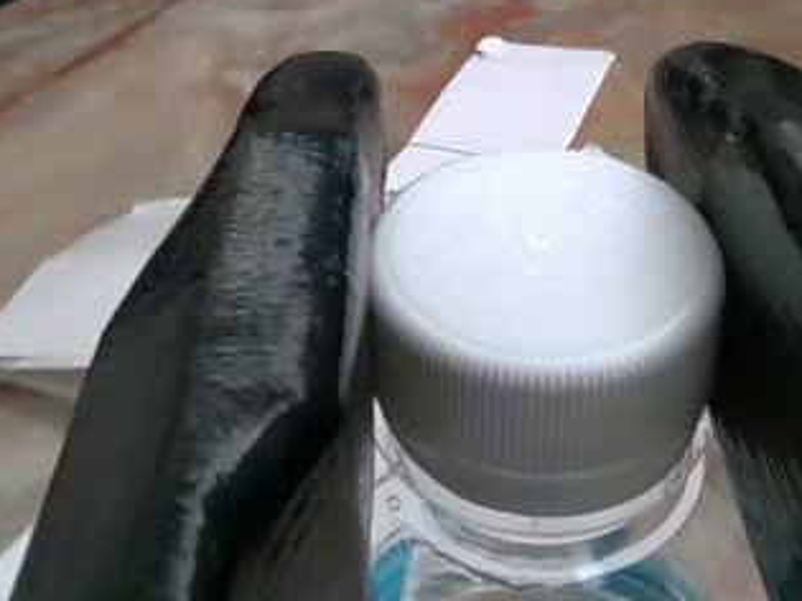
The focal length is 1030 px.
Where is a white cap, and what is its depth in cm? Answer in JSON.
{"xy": [543, 281], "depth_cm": 7.3}
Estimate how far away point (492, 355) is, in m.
0.07
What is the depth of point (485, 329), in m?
0.07
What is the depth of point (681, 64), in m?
0.09
